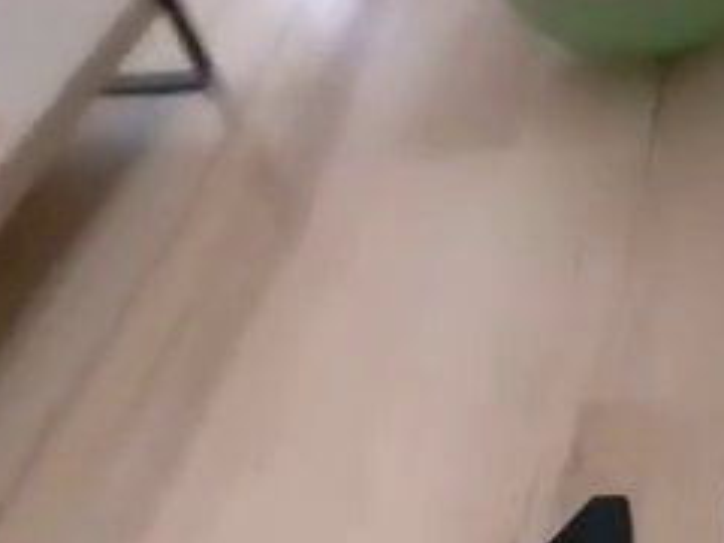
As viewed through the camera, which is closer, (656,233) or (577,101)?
(656,233)

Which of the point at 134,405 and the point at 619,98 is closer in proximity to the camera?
the point at 134,405

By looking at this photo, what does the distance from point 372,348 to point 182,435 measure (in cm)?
6.0

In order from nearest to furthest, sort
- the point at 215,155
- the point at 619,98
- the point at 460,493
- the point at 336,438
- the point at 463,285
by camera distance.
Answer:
the point at 460,493
the point at 336,438
the point at 463,285
the point at 619,98
the point at 215,155

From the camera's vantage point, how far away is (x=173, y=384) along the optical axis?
1.039ft

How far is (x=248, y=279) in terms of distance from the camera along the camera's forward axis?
0.341 meters

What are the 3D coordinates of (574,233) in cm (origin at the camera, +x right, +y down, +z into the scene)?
(6.7, -1.2, 30.4)

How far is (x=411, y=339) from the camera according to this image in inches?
11.62

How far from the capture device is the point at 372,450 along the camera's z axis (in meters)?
0.271

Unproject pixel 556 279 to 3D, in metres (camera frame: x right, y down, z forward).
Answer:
(0.059, 0.002, 0.293)

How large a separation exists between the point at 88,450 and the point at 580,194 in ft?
0.553

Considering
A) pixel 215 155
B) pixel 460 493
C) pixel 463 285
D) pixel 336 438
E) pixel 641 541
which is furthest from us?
pixel 215 155

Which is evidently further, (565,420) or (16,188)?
(16,188)

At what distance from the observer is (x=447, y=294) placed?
304 mm

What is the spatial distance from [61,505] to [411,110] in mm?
182

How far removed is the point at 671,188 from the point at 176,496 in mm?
174

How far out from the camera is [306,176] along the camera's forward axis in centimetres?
37.0

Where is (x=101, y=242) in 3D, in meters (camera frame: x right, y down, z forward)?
(-0.089, -0.009, 0.382)

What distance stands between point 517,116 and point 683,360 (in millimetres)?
131

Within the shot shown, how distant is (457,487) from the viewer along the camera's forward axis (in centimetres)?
25.3

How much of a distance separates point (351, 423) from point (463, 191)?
97 millimetres

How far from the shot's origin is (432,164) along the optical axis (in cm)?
35.1

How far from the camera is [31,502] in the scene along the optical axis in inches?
11.87
